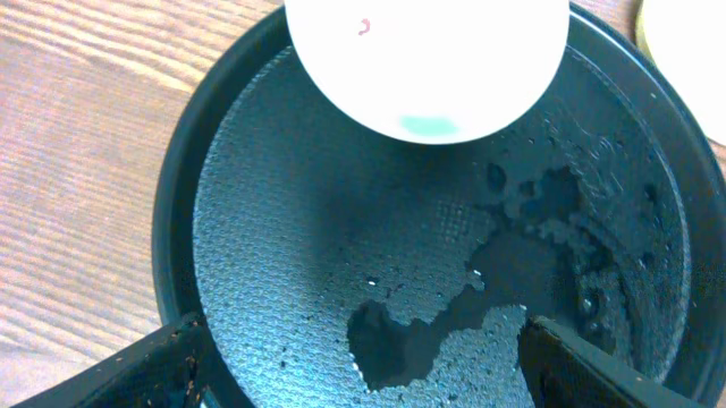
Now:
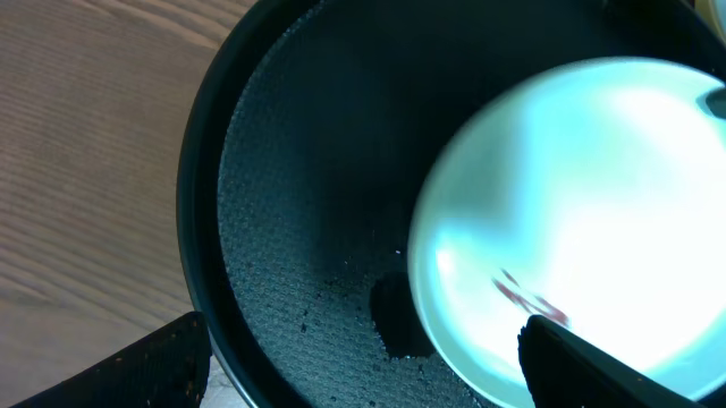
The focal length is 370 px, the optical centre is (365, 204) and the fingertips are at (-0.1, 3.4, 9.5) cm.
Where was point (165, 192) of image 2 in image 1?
[141, 231]
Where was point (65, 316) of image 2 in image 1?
[38, 362]
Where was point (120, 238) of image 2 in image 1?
[95, 279]
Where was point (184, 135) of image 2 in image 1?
[162, 161]
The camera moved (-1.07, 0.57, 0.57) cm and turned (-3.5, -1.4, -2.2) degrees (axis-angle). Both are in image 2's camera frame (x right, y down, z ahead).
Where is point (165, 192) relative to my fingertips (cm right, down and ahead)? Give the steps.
Match in image 1: (141, 231)
Lens distortion: small
Without the rotation = (141, 231) rotated by (3.5, 1.4, 2.2) degrees = (153, 200)
Disparity in x = 153 - 165 = -12 px
Pixels from centre = 153 - 365 = -212 px
Depth = (focal length * move right - pixels from centre * move ahead) / disparity = (370 * (-1.07) - (-212) * 0.57) / (-12) = (-395.9 - (-120.84)) / (-12) = -275.06 / (-12) = 22.9 cm
Right of the camera: about -12.6 cm
Down from the camera: about -0.8 cm
Offset = (right, down, depth) - fingertips = (-12.6, -0.8, 22.9) - (-0.1, 3.4, 9.5) = (-12.5, -4.2, 13.4) cm
Would the fingertips close on that exact spot? no
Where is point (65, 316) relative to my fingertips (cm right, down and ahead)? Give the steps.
Match in image 1: (38, 362)
Lens distortion: small
Without the rotation = (38, 362) rotated by (3.5, 1.4, 2.2) degrees = (56, 321)
Disparity in x = 56 - 65 = -9 px, too small to triangulate
Depth: about 21.3 cm
Right of the camera: about -17.6 cm
Down from the camera: about 6.6 cm
Offset = (right, down, depth) - fingertips = (-17.6, 6.6, 21.3) - (-0.1, 3.4, 9.5) = (-17.5, 3.2, 11.8) cm
Would the fingertips close on that exact spot? no
